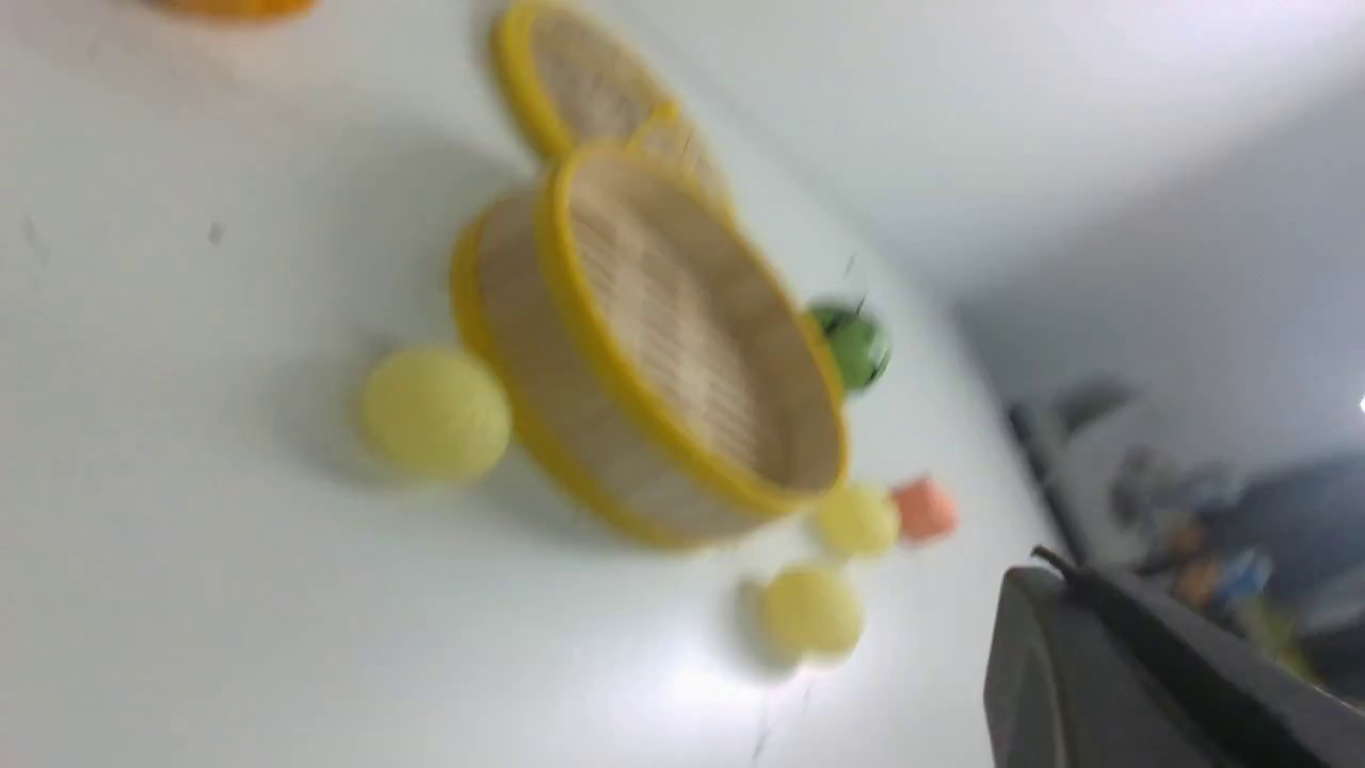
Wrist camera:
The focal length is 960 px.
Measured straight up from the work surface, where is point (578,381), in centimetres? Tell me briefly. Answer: It's 5.1 cm up.
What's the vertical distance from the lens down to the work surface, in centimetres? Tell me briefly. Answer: The camera is at 24.6 cm.
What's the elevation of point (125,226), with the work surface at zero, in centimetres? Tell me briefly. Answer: Its height is 0.0 cm.
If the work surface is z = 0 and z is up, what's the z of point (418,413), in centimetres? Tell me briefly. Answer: Its height is 3.1 cm.
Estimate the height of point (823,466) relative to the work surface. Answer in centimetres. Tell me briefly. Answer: Its height is 6.1 cm.
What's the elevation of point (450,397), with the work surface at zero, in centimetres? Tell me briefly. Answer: Its height is 3.9 cm.
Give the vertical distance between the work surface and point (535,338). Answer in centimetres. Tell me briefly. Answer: It's 3.9 cm up.
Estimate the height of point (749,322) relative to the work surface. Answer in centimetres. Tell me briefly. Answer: It's 5.7 cm up.
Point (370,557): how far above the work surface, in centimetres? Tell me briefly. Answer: It's 0.0 cm up.
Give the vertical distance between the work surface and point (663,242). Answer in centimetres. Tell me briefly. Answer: It's 4.9 cm up.
